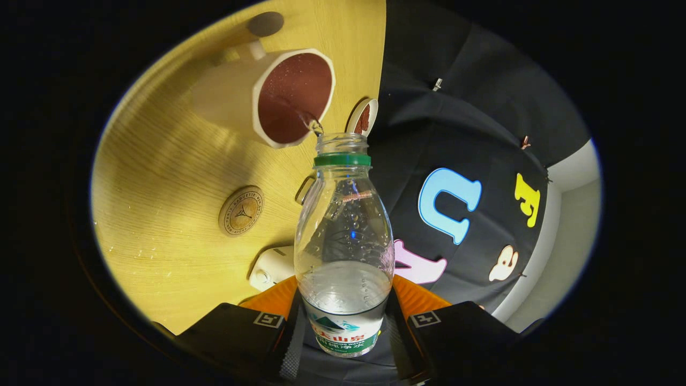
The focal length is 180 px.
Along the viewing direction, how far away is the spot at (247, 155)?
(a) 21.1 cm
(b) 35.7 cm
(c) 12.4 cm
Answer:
(a)
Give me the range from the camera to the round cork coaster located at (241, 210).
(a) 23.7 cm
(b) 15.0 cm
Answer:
(a)
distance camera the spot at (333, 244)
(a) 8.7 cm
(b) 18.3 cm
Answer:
(a)
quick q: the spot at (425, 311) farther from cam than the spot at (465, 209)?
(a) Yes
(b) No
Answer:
(b)
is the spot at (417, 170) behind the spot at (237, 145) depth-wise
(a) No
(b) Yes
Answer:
(b)
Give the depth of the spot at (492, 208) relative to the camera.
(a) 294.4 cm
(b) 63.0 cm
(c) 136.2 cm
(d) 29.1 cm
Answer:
(b)
